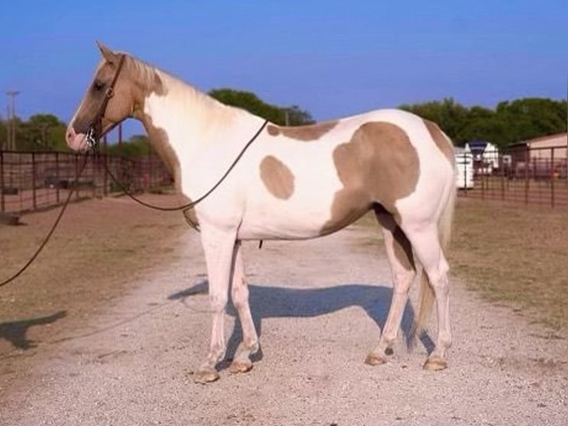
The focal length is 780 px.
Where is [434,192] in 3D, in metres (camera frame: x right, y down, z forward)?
(1.08, -0.15, 5.55)

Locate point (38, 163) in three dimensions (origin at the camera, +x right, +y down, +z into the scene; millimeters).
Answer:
(-7785, -1562, 24590)

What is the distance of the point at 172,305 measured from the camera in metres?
8.35

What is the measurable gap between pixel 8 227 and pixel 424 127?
1372 cm

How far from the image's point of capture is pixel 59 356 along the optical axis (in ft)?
20.6

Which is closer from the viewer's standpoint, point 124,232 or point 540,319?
point 540,319

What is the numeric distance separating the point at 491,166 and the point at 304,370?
99.3ft

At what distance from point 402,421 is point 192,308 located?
13.4 ft

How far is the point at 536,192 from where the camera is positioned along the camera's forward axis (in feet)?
92.6

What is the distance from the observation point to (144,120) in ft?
19.4

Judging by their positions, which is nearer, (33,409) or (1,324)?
(33,409)

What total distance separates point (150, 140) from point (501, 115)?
6150cm

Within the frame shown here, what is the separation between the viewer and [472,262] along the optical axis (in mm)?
11865

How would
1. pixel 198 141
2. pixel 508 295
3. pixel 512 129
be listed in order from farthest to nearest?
pixel 512 129
pixel 508 295
pixel 198 141

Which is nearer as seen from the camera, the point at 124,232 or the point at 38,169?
the point at 124,232

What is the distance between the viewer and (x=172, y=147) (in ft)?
19.1

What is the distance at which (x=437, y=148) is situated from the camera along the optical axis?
5609mm

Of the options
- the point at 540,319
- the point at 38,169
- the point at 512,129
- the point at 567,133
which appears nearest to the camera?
the point at 567,133

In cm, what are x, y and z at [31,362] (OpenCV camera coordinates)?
(-199, 118, 612)

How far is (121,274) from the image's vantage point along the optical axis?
435 inches

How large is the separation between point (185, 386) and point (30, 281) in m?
5.87

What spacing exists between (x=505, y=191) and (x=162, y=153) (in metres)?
26.9

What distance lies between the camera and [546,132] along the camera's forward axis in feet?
176
